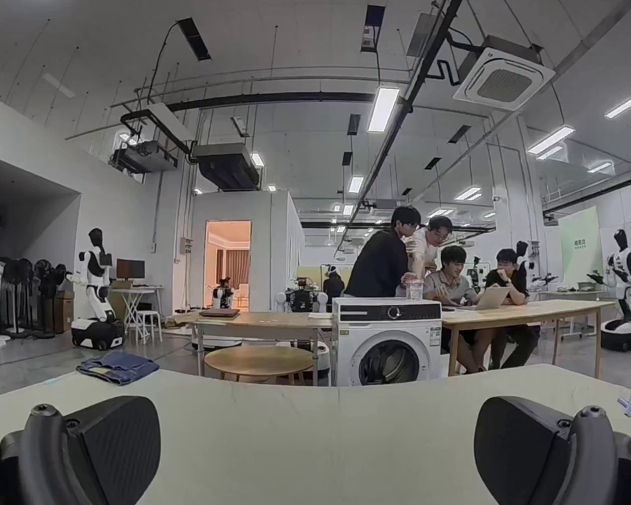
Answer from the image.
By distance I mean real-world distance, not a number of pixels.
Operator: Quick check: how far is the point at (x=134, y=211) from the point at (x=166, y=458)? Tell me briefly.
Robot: About 6.11m.
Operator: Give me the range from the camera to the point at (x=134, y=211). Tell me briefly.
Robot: 5.25m.
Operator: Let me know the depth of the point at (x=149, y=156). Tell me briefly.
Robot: It's roughly 4.90m from the lens.
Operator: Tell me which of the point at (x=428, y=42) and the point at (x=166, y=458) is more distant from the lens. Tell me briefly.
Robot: The point at (x=428, y=42) is farther.
